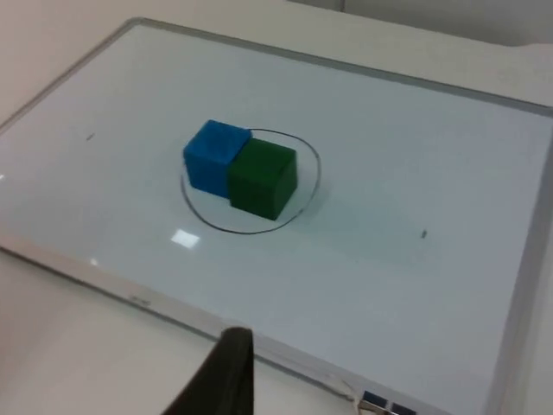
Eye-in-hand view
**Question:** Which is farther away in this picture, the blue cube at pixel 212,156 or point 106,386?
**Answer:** blue cube at pixel 212,156

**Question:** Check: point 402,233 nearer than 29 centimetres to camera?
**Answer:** no

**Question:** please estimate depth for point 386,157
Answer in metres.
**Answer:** 0.545

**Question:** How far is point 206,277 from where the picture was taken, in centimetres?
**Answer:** 46.0

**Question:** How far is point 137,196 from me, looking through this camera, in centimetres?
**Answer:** 53.0

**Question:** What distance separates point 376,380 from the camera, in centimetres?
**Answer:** 38.9

